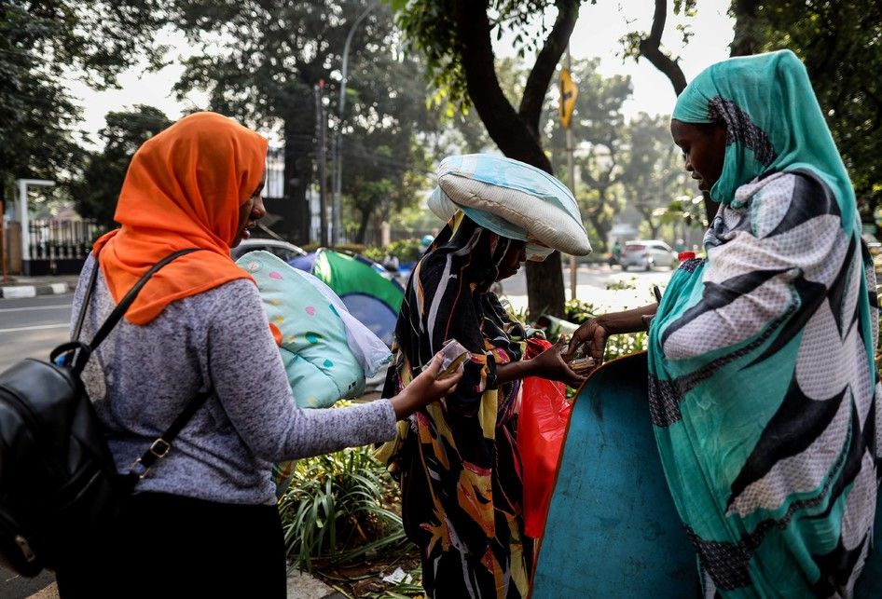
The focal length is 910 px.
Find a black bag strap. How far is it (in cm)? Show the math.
Location: (102, 335)
Edges: (96, 253), (156, 460)
Span in pixels = √((156 - 96)² + (460 - 253)²) = 216 px
True span ≈ 34.5 cm
Distance from the camera = focal length × true span / span in pixels = 910 × 34.5 / 216 = 145.3 cm
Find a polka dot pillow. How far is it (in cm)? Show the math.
Location: (307, 333)
Edges: (262, 251), (342, 398)
Span in pixels = √((342 - 262)² + (398 - 251)²) = 167 px
True span ≈ 33.3 cm
Distance from the camera = focal length × true span / span in pixels = 910 × 33.3 / 167 = 181.5 cm
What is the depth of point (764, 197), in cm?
145.0
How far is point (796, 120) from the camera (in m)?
1.479
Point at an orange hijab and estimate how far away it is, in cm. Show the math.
Location: (181, 211)
Edges: (127, 318), (229, 120)
Span in pixels = √((229 - 127)² + (318 - 120)²) = 223 px
True span ≈ 37.0 cm
Distance from the camera = focal length × true span / span in pixels = 910 × 37.0 / 223 = 151.0 cm
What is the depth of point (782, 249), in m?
1.417
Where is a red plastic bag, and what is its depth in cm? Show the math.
Location: (540, 440)
Edges: (536, 537), (544, 339)
Span in pixels = √((544 - 536)² + (537 - 339)²) = 198 px
True span ≈ 44.1 cm
Distance from the camera = focal length × true span / span in pixels = 910 × 44.1 / 198 = 202.7 cm
